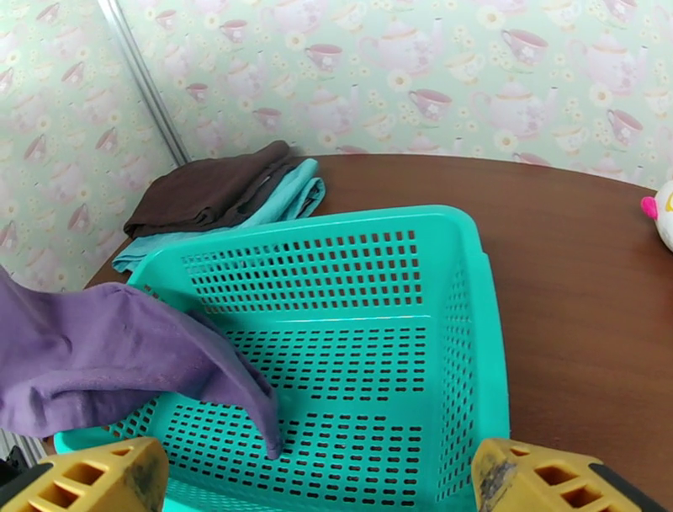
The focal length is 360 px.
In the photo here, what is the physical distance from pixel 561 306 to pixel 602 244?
0.397 feet

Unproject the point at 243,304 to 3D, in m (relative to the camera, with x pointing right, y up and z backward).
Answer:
(-0.094, -0.026, -0.374)

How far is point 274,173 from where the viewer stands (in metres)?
0.55

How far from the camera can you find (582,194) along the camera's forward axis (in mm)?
385

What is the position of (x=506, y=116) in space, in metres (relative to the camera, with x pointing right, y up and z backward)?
(0.264, 0.246, -0.437)

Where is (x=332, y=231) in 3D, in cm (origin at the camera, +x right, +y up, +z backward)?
(0.1, 4.2, -30.3)

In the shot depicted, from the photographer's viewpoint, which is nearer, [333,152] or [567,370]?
[567,370]

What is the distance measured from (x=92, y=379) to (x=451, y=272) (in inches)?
12.23

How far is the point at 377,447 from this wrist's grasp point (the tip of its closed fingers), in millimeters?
189

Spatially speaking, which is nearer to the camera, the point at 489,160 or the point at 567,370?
the point at 567,370

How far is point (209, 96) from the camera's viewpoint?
2.123 ft

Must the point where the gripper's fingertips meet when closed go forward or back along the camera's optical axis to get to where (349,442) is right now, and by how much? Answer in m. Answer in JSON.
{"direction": "forward", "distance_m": 0.172}

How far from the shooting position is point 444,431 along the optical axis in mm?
233

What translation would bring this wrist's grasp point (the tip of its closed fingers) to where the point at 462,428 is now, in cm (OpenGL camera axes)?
(7.4, -3.7, -9.2)

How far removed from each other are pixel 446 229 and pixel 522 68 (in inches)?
12.81

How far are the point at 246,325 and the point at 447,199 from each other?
0.30 metres

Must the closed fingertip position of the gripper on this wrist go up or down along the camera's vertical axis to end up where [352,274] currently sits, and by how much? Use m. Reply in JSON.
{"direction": "up", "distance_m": 0.055}

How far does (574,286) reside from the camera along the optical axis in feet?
0.98

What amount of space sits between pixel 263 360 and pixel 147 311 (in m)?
0.13

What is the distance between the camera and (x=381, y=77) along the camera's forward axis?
48.6 centimetres

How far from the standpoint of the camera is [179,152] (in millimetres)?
798

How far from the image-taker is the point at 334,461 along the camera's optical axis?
25.2 cm

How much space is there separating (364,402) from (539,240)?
10.60 inches

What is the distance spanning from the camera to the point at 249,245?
327 millimetres

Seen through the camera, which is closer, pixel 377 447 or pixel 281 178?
pixel 377 447

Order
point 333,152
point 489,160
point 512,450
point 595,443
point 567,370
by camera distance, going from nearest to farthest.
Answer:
point 512,450
point 595,443
point 567,370
point 489,160
point 333,152

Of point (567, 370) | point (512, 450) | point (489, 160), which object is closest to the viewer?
point (512, 450)
